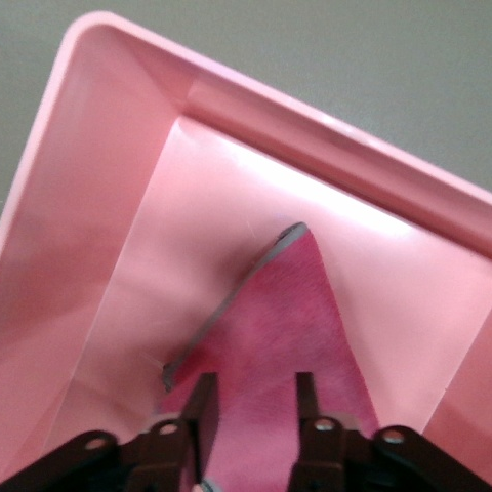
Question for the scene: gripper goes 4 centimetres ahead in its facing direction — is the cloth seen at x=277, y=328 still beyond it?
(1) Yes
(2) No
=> (1) Yes
